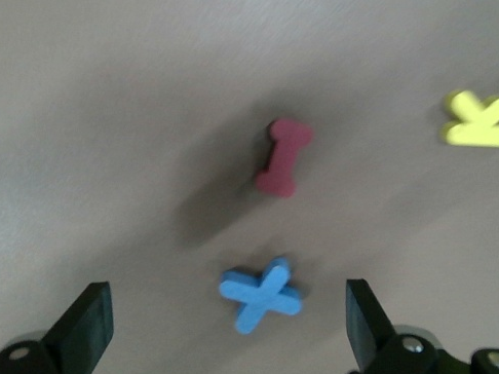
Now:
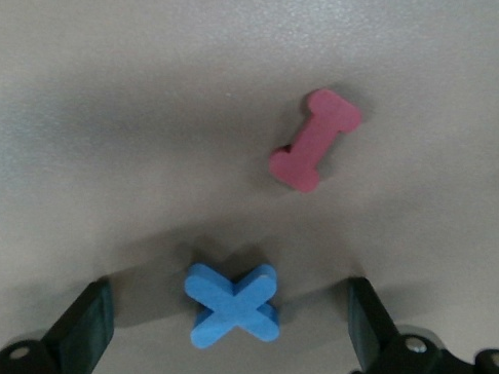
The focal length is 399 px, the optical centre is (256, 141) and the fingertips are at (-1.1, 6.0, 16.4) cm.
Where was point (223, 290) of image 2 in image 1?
[249, 286]
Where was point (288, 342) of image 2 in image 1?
[309, 312]
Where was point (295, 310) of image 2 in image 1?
[308, 286]
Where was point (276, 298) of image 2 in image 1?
[291, 280]
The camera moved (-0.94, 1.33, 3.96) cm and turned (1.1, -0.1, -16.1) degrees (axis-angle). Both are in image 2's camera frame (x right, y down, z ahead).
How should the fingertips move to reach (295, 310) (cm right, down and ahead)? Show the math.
Same point in image 1: (308, 286)
Lens distortion: small
Without the rotation = (308, 286) rotated by (-1.1, 0.1, 16.1) degrees = (265, 304)
Parallax in x = 265 - 295 = -30 px
Pixels from centre = 265 - 256 = 9 px
Depth = (focal length × move right - pixels from centre × move ahead) / parallax = (399 × (-0.94) - 9 × 3.96) / (-30) = (-375.06 - 35.64) / (-30) = -410.7 / (-30) = 13.7 cm
Right of the camera = (x - centre x) × depth / focal length = (295 - 256) × 13.7 / 399 = 1.3 cm
Down from the camera = (y - centre y) × depth / focal length = (310 - 141) × 13.7 / 399 = 5.8 cm
From the fingertips = (right, down, depth) - fingertips = (1.3, 5.8, 13.7) - (-1.1, 6.0, 16.4) = (2.4, -0.2, -2.7) cm
Would closing now pinch that exact spot? maybe
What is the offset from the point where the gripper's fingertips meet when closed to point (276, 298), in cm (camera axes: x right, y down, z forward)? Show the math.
Same point in image 1: (291, 280)
Lens distortion: small
Without the rotation = (291, 280) rotated by (-1.1, 0.1, 16.1) degrees = (251, 293)
Parallax in x = 251 - 276 = -25 px
Pixels from centre = 251 - 256 = -5 px
Depth = (focal length × move right - pixels from centre × move ahead) / parallax = (399 × (-0.94) - (-5) × 3.96) / (-25) = (-375.06 - (-19.8)) / (-25) = -355.26 / (-25) = 14.2 cm
Right of the camera = (x - centre x) × depth / focal length = (276 - 256) × 14.2 / 399 = 0.7 cm
Down from the camera = (y - centre y) × depth / focal length = (298 - 141) × 14.2 / 399 = 5.6 cm
From the fingertips = (right, down, depth) - fingertips = (0.7, 5.6, 14.2) - (-1.1, 6.0, 16.4) = (1.8, -0.4, -2.2) cm
Would closing now pinch that exact spot? yes
